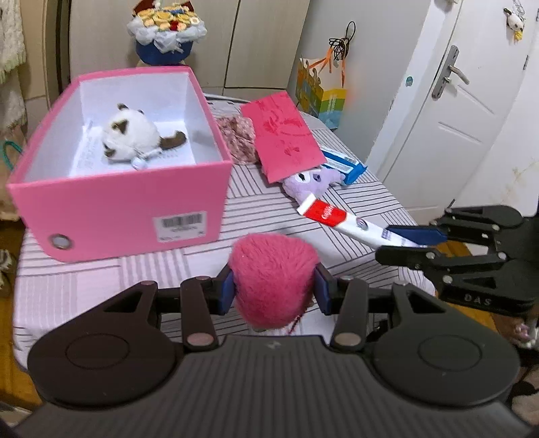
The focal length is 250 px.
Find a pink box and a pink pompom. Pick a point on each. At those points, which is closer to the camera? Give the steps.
Pink box: at (85, 207), depth: about 16.5 cm
Pink pompom: at (272, 268), depth: about 13.1 cm
Comparison: 13.1 < 16.5
Closer: pink pompom
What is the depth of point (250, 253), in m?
0.14
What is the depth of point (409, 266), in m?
0.17
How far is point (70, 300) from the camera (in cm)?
17.3
